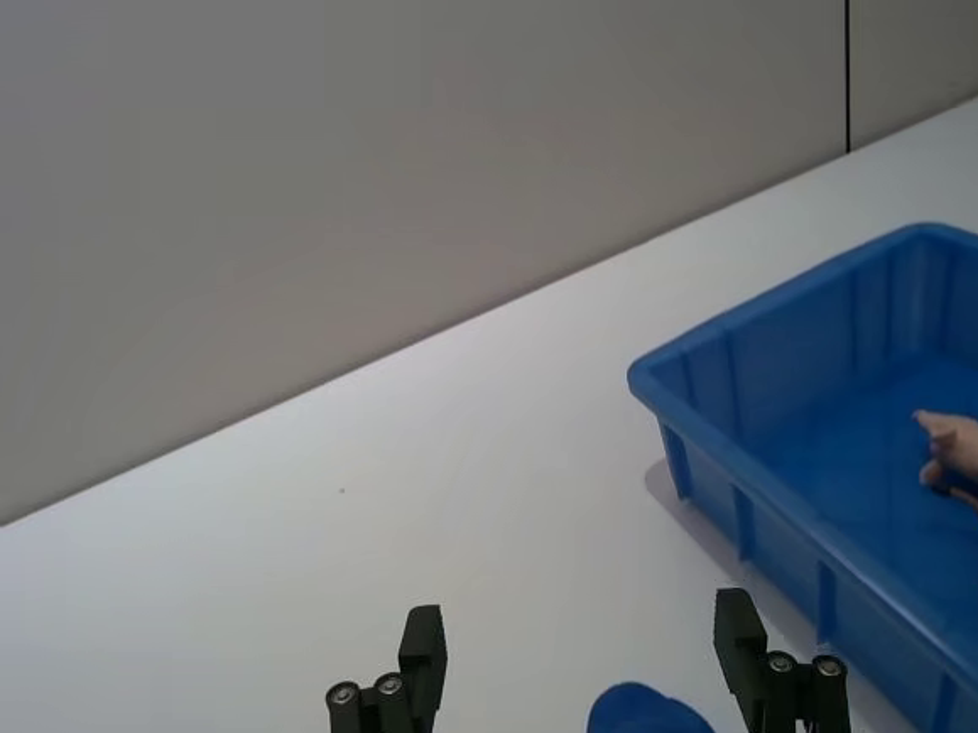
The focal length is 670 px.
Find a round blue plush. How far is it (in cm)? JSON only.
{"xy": [652, 728], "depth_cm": 19.5}
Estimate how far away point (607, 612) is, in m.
0.269
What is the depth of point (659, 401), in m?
0.258
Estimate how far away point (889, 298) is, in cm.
32.4
